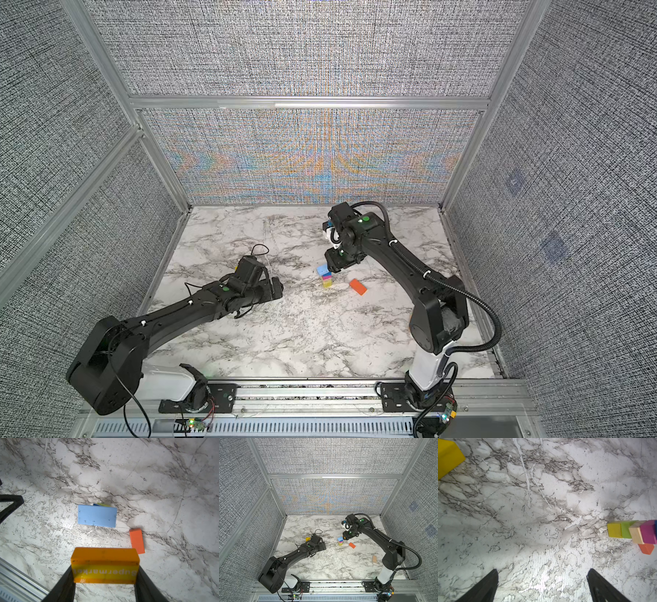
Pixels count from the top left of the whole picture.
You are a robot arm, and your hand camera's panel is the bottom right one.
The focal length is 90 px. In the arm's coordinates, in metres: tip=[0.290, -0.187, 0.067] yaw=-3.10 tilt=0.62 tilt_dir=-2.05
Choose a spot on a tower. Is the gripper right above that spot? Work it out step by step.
Tower: at (635, 531)
Where the gripper would land: (528, 557)
Offset right in the image ≈ 0.175 m
Offset up in the image ≈ 0.040 m
Image right, in the arm's axes = (cos(yaw), sin(yaw)) = (cos(-3.10), sin(-3.10)) = (-0.999, -0.042)
Image up, in the arm's axes = (-sin(yaw), cos(yaw)) = (0.042, -0.999)
Move = offset right × image right + offset up × image up = 0.175 × (-0.999, -0.042) + 0.040 × (0.042, -0.999) = (-0.173, -0.047) m
New position = tip + move = (0.290, -0.187) + (-0.173, -0.047) = (0.117, -0.234) m
Distance to move = √((-0.173)² + (-0.047)²) = 0.179 m
Lined up (within 0.02 m)? 0.179 ≥ 0.02, so no
